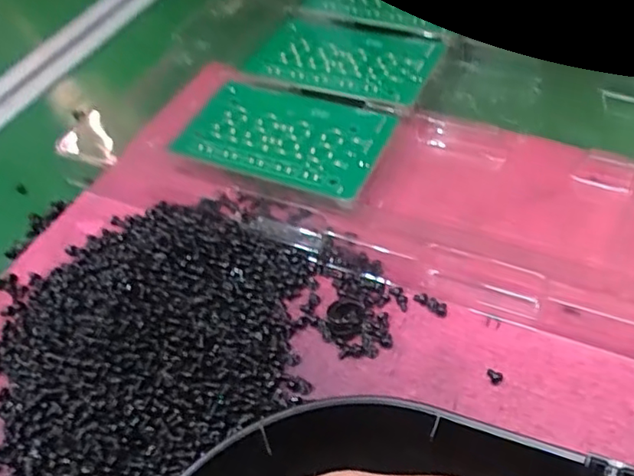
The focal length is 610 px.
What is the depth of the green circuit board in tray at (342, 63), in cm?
34.6
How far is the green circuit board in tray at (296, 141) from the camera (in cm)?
31.0
